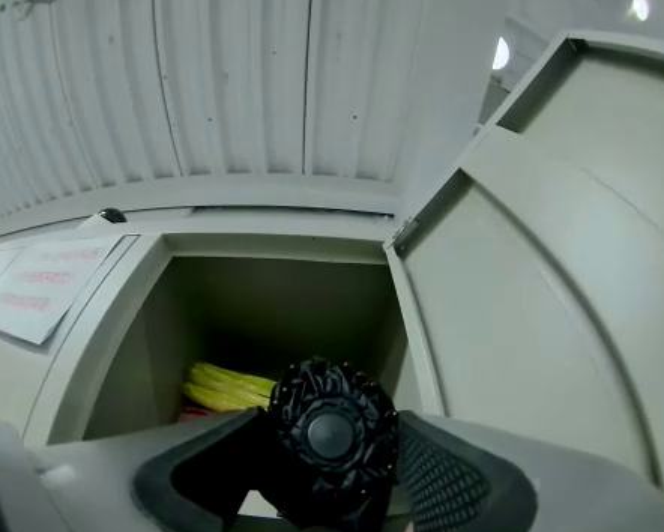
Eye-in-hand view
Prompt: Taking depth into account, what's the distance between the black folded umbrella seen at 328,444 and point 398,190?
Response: 116 centimeters.

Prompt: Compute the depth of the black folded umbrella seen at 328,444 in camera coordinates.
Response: 8 centimeters.

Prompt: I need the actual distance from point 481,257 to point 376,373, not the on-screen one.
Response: 28 centimeters.

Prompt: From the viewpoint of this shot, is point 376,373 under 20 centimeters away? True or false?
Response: False.

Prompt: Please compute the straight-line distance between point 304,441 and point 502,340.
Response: 11 centimeters.

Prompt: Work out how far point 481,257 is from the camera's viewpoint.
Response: 13 centimeters.

